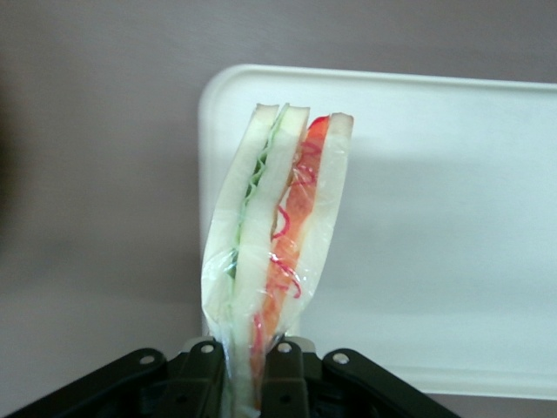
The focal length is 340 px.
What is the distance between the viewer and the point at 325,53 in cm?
23.1

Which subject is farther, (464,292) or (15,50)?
(464,292)

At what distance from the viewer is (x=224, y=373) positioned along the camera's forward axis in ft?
0.373

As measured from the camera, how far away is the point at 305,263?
0.122m

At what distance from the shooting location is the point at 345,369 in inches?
4.10

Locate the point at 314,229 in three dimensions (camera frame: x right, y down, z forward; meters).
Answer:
(0.013, 0.006, 0.126)

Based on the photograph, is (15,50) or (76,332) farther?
(76,332)

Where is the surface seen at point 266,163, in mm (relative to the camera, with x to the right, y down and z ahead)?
(-6, -20, 138)

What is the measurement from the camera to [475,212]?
26.5cm

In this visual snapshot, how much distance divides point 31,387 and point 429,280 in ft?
1.264

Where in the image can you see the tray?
(436, 218)

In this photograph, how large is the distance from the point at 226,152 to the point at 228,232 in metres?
0.137

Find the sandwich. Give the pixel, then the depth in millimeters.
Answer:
(278, 235), 125 millimeters

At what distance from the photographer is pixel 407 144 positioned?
9.81 inches

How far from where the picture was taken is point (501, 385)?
0.317m

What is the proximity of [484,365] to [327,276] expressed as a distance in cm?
17.5

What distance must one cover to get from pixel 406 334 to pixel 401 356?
0.078ft

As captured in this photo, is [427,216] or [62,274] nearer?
[427,216]

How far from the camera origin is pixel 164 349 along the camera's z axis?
31.0 cm
